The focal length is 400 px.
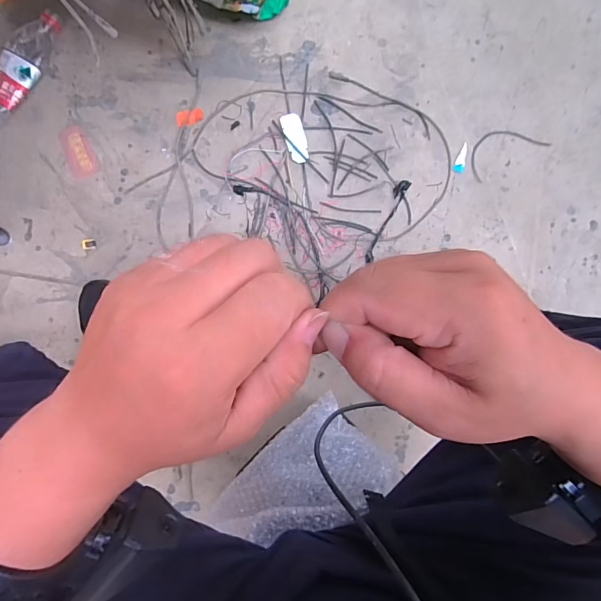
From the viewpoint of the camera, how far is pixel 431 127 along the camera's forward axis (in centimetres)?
77.9

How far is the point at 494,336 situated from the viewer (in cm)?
14.2

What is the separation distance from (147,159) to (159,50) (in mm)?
204

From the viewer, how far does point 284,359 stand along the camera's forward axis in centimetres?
15.3

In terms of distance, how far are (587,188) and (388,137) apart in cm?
41.4

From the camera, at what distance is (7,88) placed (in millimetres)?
692

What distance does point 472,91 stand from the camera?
2.578ft

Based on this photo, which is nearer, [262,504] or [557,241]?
[262,504]

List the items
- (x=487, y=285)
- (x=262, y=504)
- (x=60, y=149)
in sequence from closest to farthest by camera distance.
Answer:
(x=487, y=285) < (x=262, y=504) < (x=60, y=149)

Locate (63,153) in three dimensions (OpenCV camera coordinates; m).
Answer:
(-0.425, -0.265, 0.731)

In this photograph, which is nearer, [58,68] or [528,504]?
[528,504]

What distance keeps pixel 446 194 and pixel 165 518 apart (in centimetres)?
74.3

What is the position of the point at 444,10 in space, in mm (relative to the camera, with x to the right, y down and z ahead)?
(281, -566, 782)

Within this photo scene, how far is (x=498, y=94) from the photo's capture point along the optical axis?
78.9 centimetres

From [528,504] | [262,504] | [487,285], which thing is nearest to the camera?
[487,285]

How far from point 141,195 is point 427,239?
0.542 meters

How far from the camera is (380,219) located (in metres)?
0.770

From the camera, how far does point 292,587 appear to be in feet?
1.099

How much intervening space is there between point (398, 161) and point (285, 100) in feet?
0.796

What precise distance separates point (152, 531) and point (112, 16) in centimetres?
88.9

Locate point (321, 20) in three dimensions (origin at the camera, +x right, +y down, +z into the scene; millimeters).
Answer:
(39, -531, 763)

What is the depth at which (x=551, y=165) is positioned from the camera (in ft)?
2.615

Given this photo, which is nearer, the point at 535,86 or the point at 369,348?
the point at 369,348
